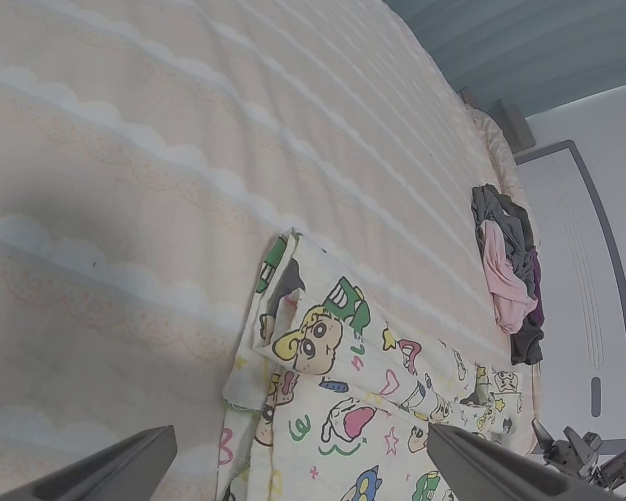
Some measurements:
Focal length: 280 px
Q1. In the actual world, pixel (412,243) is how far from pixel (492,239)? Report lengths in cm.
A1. 35.7 cm.

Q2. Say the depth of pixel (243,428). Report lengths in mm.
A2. 126 mm.

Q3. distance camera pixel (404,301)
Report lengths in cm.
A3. 27.9 cm.

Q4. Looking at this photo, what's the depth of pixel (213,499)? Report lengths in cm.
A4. 10.0 cm.

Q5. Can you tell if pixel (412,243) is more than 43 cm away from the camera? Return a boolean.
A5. False

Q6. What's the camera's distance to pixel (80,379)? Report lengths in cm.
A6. 8.7 cm.

